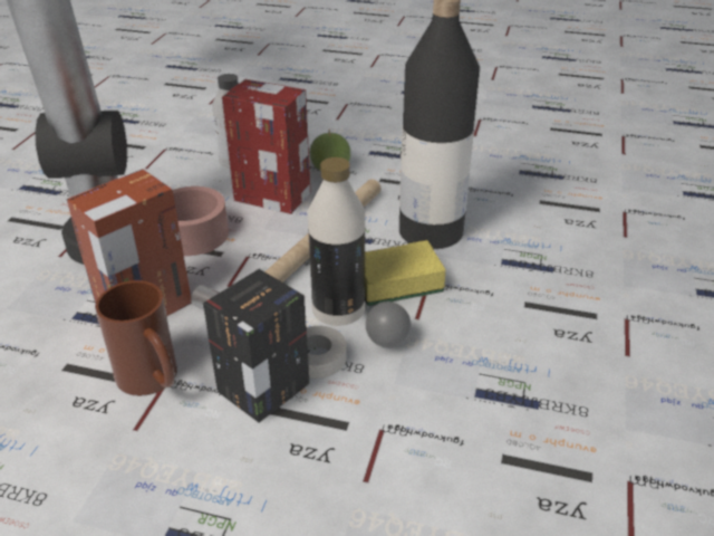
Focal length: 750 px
Camera-to-box at column 258, row 343 range in centimeters?
69.6
Do you think the spot at pixel column 481, row 217 or the spot at pixel column 38, row 73 is closer to the camera?
spot at pixel column 38, row 73
I want to know how far the mug at column 137, row 337 is from the camera. (Unit: centimeters)
73.6
From where this photo was taken, how far away is the bottle at column 337, row 247 in centimeters?
80.1
Of the two, the spot at pixel column 662, row 389 and the spot at pixel column 218, row 284, which is closest to the camera?
spot at pixel column 662, row 389
For the spot at pixel column 151, row 256 and the spot at pixel column 539, row 506, whose distance to the camera is larger?
spot at pixel column 151, row 256
What's the depth to the spot at pixel column 118, row 424 in centimeters?
75.2
